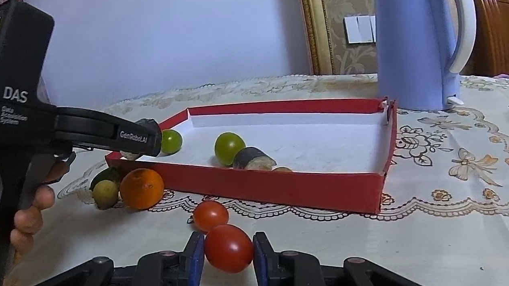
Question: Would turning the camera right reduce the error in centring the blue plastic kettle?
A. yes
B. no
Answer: A. yes

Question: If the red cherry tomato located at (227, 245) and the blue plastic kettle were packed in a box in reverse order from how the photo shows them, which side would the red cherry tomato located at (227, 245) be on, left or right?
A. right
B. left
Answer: A. right

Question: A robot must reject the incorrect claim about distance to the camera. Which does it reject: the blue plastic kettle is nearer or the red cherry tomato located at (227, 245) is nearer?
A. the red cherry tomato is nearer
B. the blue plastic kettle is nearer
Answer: B. the blue plastic kettle is nearer

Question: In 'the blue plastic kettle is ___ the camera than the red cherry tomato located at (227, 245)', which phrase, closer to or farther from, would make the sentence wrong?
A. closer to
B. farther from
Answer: A. closer to

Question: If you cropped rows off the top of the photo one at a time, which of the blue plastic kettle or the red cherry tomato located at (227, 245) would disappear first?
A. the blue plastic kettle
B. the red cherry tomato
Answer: A. the blue plastic kettle

